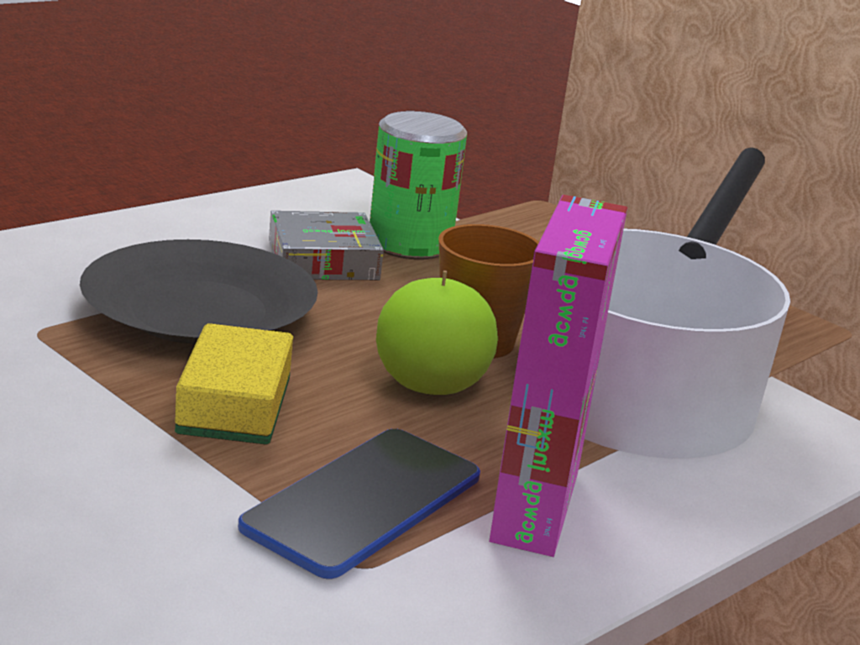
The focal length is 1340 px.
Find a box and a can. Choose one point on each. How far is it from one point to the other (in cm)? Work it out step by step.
Box: at (327, 243), depth ≈ 107.5 cm
Can: at (416, 182), depth ≈ 110.5 cm
Gap across the image ≈ 8.8 cm
Depth gap = 110.5 − 107.5 = 3.0 cm
Total distance = √(gap across the image² + depth gap²) = √(8.8² + 3.0²) = 9.3 cm
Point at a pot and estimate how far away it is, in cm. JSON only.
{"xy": [686, 368], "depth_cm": 85.3}
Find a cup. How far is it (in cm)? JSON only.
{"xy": [490, 277], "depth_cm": 94.5}
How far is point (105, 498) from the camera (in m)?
0.770
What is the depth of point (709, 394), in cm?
86.6
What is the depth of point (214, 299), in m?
1.015
